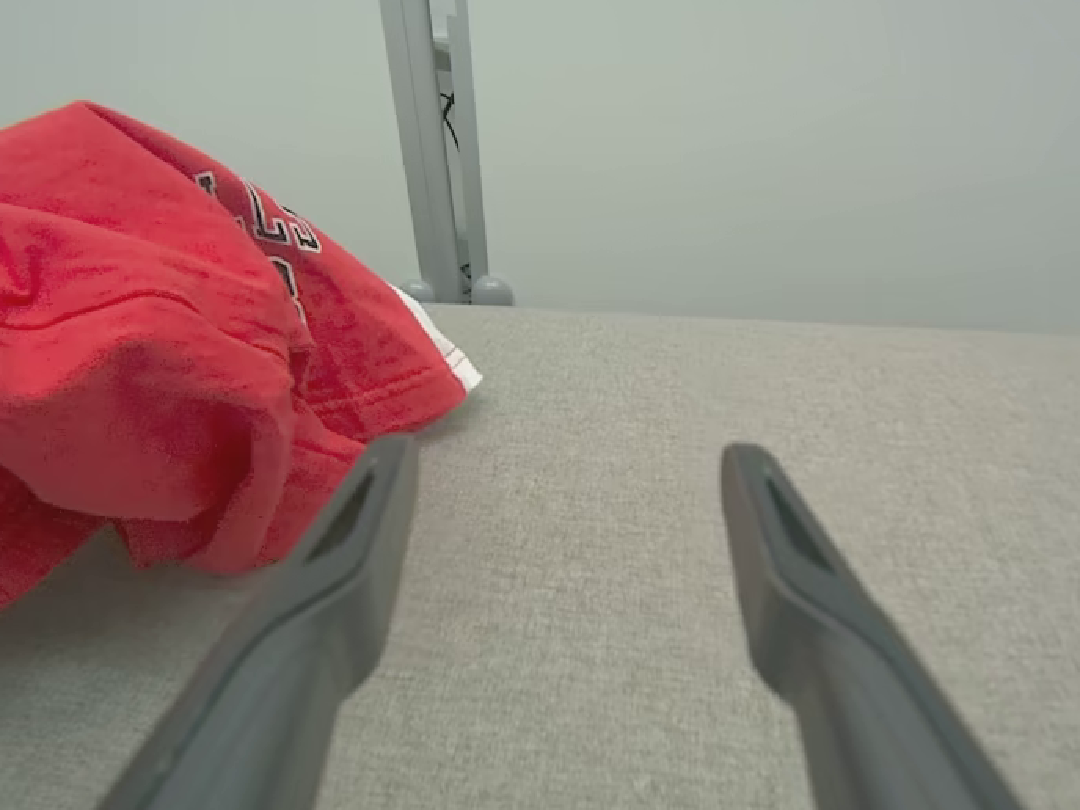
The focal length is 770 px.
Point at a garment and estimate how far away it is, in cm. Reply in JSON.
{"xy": [74, 347], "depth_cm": 15.2}
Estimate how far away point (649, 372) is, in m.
0.35
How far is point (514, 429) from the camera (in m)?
0.30
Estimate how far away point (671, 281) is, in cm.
69.4
